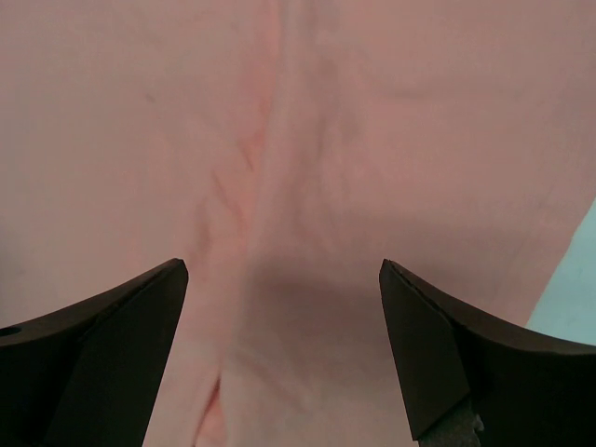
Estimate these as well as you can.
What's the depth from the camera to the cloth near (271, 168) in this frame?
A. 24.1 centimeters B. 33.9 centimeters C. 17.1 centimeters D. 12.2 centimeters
A.
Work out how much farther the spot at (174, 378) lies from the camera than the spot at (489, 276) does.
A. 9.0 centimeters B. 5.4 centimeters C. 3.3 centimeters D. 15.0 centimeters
B.
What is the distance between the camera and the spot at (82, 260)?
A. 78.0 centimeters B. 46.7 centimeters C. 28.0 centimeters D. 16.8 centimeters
C.
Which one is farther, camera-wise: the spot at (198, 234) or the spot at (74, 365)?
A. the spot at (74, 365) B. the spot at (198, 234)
B.
